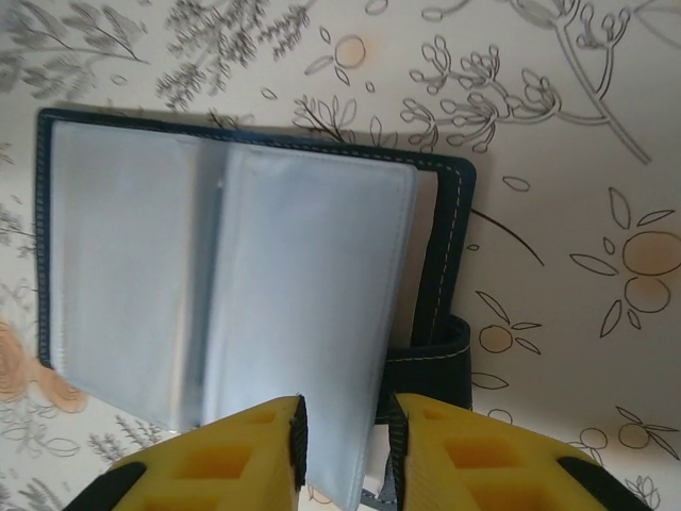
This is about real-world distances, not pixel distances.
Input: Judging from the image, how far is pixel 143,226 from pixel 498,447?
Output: That's roughly 120 millimetres.
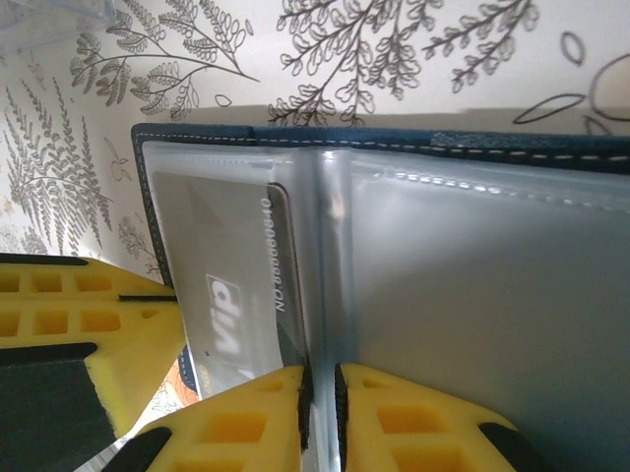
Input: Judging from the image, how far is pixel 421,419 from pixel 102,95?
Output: That's roughly 152 millimetres.
